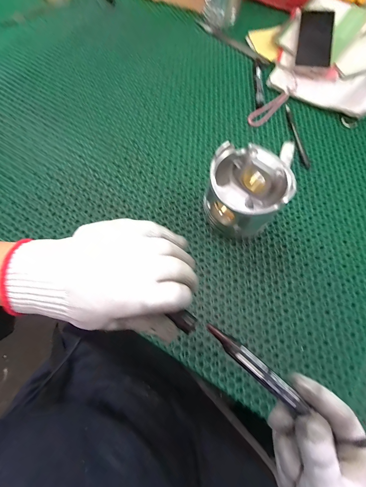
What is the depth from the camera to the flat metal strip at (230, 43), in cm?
54.1
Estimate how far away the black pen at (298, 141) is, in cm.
44.6
